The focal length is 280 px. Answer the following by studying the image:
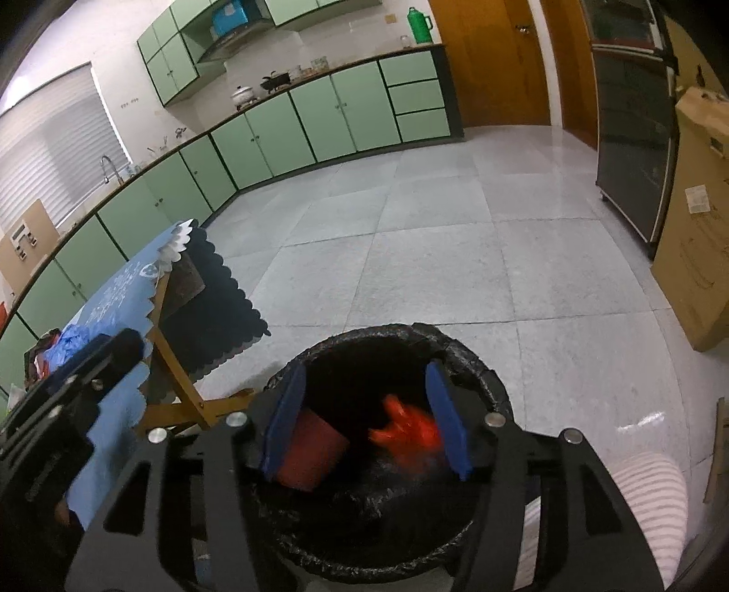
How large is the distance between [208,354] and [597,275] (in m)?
1.166

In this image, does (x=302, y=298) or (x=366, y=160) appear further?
(x=366, y=160)

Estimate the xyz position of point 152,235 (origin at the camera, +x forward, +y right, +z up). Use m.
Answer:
(1.573, -1.563, 0.459)

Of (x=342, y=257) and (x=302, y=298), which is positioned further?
(x=342, y=257)

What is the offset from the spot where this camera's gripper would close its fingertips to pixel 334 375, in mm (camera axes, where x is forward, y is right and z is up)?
(290, -50, -82)

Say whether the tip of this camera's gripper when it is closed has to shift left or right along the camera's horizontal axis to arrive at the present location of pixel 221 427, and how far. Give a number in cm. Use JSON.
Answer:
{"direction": "left", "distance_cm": 4.3}

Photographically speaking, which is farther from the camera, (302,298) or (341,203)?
(341,203)

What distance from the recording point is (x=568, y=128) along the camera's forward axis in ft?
5.226

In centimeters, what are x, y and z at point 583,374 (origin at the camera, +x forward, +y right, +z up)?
(49.4, 51.4, -18.0)

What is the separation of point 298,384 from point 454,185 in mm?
1388

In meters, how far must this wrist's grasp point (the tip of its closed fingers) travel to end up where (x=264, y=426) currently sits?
0.064

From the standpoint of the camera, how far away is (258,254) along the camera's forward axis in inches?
53.80

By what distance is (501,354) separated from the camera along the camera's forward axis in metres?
0.616

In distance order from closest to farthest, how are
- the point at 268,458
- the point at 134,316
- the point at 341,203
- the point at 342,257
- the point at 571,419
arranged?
1. the point at 268,458
2. the point at 134,316
3. the point at 571,419
4. the point at 342,257
5. the point at 341,203

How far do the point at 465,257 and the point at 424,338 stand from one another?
0.624 m

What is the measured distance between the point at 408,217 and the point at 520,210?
1.609 feet

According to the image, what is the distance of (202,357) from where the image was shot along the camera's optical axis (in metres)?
0.641

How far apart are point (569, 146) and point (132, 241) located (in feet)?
10.263

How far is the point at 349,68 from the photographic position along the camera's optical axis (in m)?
1.465

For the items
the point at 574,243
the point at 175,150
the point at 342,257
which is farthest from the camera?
the point at 175,150

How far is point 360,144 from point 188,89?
6.530 ft

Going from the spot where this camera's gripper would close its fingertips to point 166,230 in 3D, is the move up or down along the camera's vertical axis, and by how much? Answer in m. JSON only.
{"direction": "up", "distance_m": 0.172}

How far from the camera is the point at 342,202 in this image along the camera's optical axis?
1.482 metres

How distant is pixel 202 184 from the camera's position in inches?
78.91

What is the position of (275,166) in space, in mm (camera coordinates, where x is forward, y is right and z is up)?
(2179, -798, 1162)

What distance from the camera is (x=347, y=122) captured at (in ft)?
5.887

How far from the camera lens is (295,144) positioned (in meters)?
1.998
